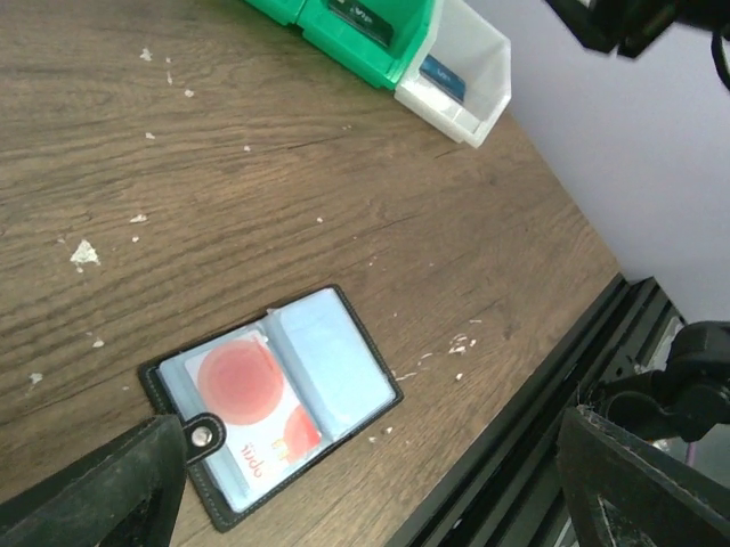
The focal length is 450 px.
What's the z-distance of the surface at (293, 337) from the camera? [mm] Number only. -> 307
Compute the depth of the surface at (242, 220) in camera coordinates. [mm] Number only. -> 342
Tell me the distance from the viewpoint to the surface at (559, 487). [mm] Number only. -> 387
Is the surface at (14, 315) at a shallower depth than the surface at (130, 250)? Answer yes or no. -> yes
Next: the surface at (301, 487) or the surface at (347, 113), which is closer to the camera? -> surface at (301, 487)
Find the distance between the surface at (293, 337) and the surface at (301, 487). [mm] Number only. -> 95
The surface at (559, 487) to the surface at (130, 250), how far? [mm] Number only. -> 392
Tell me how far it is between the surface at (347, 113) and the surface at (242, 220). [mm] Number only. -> 196
